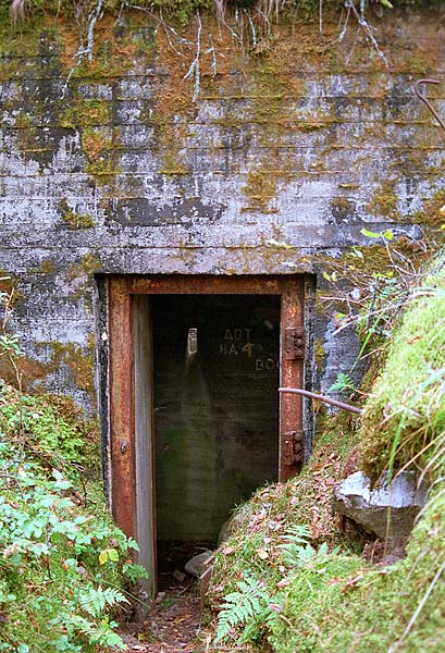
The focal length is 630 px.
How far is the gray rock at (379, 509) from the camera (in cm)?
255.7
